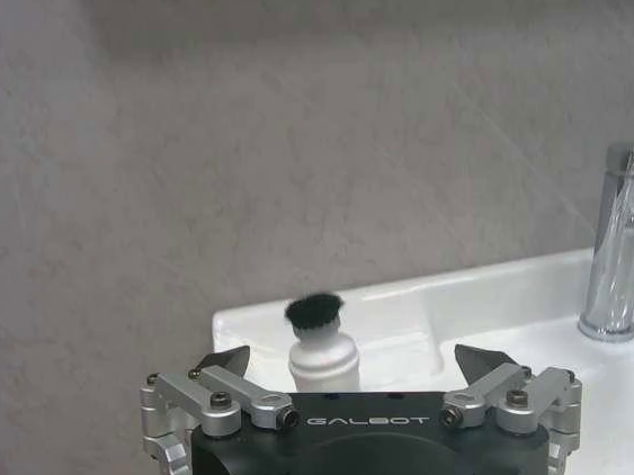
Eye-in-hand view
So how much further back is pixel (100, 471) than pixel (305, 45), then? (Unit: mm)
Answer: 80
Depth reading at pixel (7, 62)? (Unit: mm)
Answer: 385
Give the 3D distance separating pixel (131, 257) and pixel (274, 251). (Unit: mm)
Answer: 138
